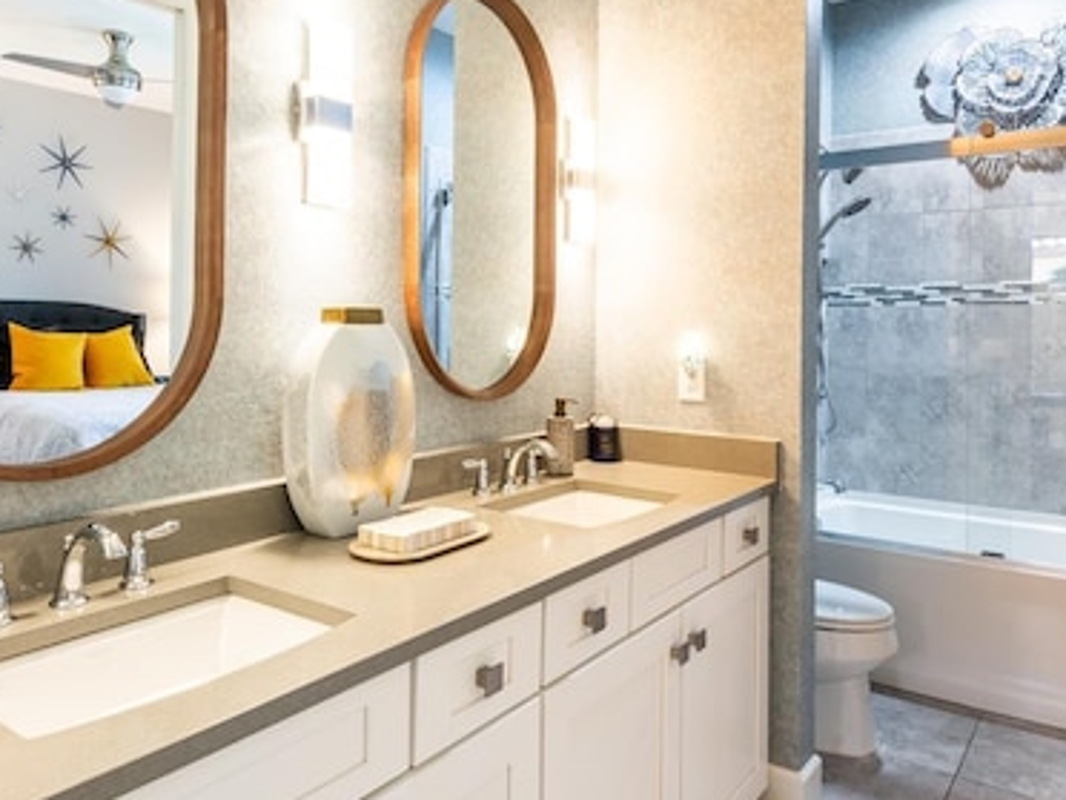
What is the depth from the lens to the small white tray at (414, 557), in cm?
147.6
